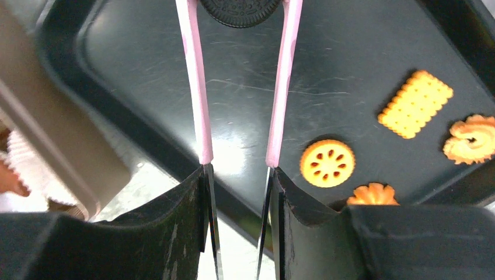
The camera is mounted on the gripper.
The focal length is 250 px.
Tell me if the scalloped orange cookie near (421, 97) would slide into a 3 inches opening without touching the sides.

yes

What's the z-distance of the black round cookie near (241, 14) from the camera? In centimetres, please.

~12 centimetres

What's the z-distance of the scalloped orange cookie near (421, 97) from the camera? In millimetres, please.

~188 millimetres

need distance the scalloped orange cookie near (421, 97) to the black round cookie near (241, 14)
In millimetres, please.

~151 millimetres

